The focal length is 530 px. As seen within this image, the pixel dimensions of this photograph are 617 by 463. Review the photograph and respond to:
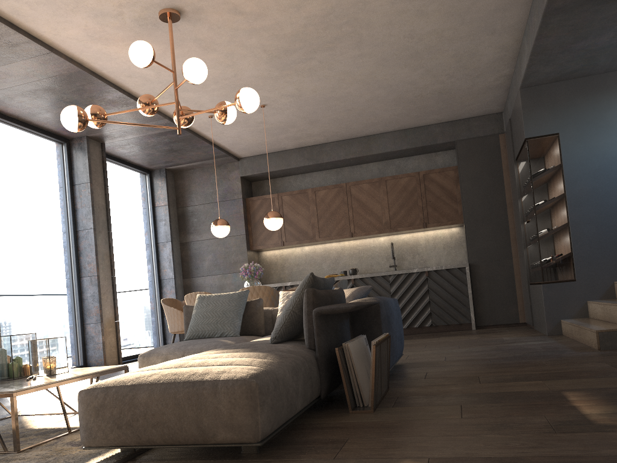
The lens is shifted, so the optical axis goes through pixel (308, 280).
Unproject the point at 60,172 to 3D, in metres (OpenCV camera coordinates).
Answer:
(-3.14, -1.37, 6.73)

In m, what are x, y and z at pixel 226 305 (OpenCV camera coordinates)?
(-0.71, 0.22, 4.65)

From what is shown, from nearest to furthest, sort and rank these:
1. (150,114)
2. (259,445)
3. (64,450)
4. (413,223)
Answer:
(259,445)
(64,450)
(150,114)
(413,223)

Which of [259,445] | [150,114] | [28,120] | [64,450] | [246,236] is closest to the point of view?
[259,445]

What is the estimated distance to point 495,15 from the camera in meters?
4.87

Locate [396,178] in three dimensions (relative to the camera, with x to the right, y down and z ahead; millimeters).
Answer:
(1348, -1550, 8127)

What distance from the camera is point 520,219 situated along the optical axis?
22.5ft

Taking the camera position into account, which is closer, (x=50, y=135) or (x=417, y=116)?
(x=50, y=135)

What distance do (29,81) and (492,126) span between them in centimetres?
590

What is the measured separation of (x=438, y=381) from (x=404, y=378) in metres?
0.32

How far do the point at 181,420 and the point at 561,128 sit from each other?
17.7 feet

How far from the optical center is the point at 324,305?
3.11 meters

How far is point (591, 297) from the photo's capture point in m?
5.70

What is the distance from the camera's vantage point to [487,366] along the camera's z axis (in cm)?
403

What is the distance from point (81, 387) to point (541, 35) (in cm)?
534

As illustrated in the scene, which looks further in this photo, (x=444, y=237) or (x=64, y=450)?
(x=444, y=237)

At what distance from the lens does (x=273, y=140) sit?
7.93 meters

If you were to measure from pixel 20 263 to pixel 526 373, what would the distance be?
210 inches

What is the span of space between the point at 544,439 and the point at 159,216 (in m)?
7.61

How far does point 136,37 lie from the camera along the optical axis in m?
4.65

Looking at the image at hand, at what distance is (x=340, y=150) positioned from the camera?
27.0ft

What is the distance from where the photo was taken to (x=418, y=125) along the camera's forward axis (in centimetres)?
783

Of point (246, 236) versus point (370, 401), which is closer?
point (370, 401)
